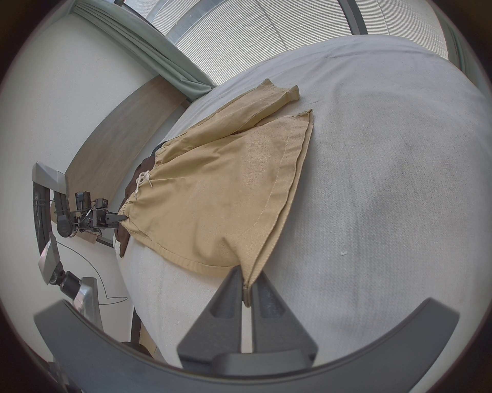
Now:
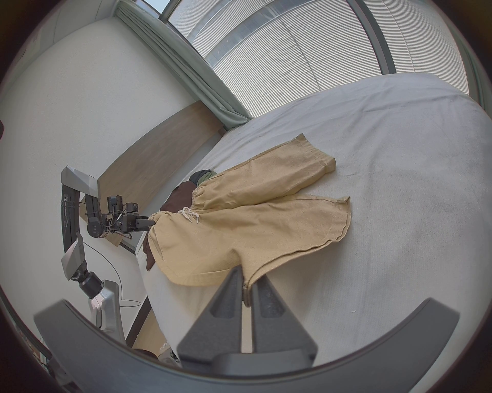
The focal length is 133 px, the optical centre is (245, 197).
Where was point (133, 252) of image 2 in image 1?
[111, 246]
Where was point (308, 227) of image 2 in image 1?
[264, 155]
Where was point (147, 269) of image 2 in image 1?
[121, 256]
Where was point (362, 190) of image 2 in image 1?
[328, 112]
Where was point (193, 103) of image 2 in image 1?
[151, 79]
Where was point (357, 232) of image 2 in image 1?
[328, 151]
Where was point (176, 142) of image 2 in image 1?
[137, 122]
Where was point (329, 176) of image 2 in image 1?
[291, 105]
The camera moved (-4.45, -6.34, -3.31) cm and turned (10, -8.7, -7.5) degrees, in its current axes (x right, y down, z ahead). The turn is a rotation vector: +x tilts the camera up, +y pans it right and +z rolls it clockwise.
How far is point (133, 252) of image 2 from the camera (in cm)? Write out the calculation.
Same point in image 1: (111, 246)
Lens distortion: too large to triangulate
Estimated depth ≈ 71.6 cm
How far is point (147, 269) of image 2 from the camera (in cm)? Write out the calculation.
Same point in image 1: (121, 256)
Lens distortion: too large to triangulate
Estimated depth ≈ 41.4 cm
